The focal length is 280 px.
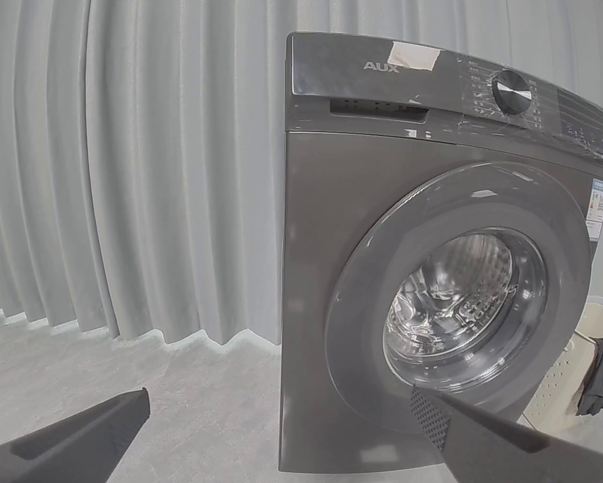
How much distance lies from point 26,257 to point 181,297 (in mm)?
729

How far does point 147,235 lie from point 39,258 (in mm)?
539

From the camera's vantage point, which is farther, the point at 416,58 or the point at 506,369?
the point at 506,369

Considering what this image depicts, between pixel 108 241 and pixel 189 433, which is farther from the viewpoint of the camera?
pixel 108 241

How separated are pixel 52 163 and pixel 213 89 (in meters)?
0.623

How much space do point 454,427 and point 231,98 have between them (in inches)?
36.53

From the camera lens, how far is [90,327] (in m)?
0.922

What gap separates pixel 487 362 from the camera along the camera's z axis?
44.4 cm

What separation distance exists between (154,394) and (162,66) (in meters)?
1.044

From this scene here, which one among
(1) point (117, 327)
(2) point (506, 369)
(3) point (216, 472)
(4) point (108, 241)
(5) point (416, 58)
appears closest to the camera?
(5) point (416, 58)

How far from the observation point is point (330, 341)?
0.368 meters

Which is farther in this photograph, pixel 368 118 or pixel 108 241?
pixel 108 241

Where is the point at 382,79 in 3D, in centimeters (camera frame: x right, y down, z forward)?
(9.7, -18.8, 29.5)

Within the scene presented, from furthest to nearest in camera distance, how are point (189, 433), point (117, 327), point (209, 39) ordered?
point (117, 327)
point (209, 39)
point (189, 433)

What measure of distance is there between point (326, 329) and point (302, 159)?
8.73 inches

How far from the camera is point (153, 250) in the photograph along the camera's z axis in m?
0.861

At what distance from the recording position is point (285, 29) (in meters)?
0.715

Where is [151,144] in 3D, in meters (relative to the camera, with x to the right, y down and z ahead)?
(-0.465, -0.313, 0.774)

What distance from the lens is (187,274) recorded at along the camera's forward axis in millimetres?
956

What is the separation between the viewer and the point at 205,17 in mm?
656

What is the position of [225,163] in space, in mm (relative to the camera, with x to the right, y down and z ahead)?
(-237, -249, 846)

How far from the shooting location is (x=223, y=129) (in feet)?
2.663

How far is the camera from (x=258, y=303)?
3.210 feet
